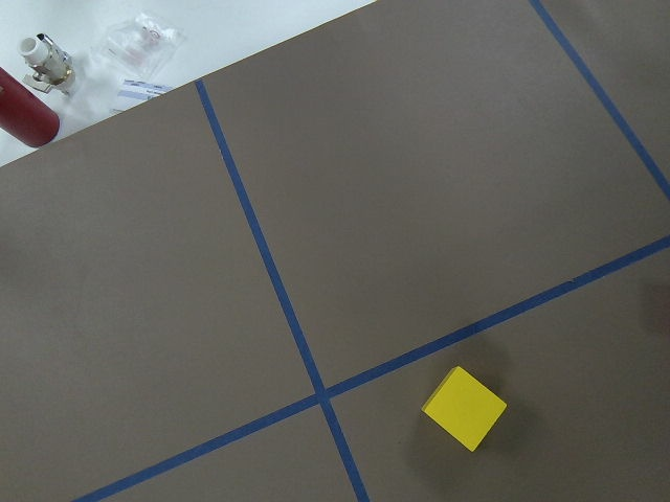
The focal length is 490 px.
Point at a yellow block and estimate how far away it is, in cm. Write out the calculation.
Location: (462, 405)
Opposite edges: (438, 387), (489, 428)
Span in the image = sqrt((489 - 438)^2 + (428 - 387)^2) = 65 px
Real span ≈ 5.3 cm
Depth = focal length * real span / span in the image = 490 * 5.3 / 65 = 40.0 cm
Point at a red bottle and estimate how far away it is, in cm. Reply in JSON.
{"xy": [26, 117], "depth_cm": 67.3}
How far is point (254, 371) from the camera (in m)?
0.488
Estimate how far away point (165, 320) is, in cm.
51.3
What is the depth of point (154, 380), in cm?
49.7
